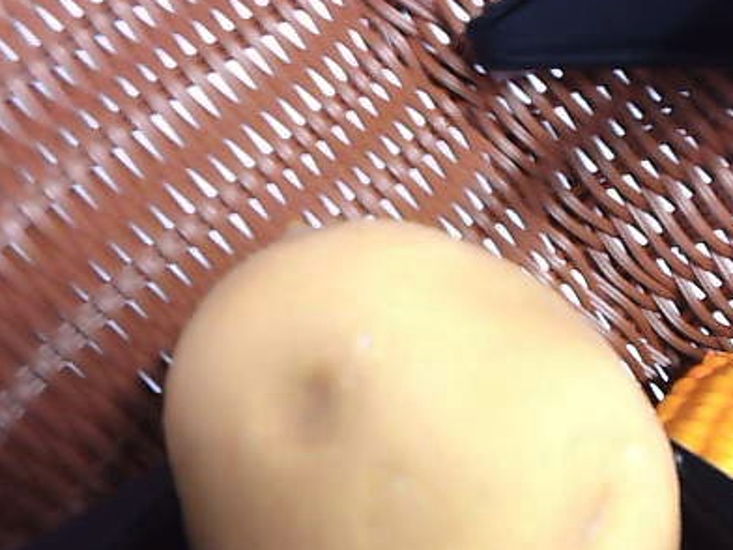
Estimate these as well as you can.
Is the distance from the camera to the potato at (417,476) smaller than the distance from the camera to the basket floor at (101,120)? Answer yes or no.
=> Yes.
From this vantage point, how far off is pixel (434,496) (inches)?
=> Approximately 3.3 inches.
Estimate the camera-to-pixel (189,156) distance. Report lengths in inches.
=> Approximately 7.3 inches.
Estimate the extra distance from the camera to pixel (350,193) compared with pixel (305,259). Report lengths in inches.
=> Approximately 3.8 inches.
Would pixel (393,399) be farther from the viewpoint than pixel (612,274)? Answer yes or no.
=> No.
